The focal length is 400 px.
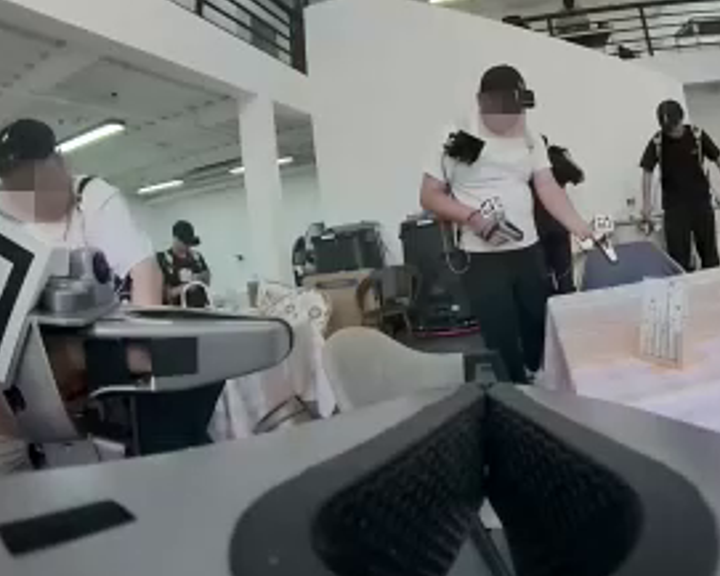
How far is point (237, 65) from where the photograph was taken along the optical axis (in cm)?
325.1

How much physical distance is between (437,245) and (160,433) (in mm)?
3228

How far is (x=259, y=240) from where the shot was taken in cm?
382.7

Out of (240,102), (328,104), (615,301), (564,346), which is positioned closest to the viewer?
(564,346)

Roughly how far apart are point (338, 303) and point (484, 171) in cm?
189.3

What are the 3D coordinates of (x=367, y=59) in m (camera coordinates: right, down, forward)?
(-0.024, -2.398, 3.908)

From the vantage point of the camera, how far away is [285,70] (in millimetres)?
3866

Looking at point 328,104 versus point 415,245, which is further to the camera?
point 328,104

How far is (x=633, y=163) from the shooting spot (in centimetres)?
295.4

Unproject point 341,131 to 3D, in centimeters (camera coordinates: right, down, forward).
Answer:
(-25.8, -166.7, 422.7)

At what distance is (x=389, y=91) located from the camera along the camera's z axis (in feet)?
12.706

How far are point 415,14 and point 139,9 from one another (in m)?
2.626

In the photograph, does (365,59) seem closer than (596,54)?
No

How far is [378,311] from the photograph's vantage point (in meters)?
3.416

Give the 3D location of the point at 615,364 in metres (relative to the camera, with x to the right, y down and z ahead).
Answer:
(0.424, 0.152, 0.607)

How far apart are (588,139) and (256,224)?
3.195 metres

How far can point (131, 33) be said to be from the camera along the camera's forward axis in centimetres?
233.0

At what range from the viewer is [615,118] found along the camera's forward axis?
294.0 cm

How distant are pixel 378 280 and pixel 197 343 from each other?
328.5 centimetres

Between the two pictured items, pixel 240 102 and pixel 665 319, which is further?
pixel 240 102

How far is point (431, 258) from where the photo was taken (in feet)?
11.128

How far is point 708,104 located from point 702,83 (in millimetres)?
932

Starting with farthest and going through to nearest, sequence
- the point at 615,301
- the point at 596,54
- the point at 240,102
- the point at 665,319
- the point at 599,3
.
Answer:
the point at 599,3
the point at 240,102
the point at 596,54
the point at 615,301
the point at 665,319
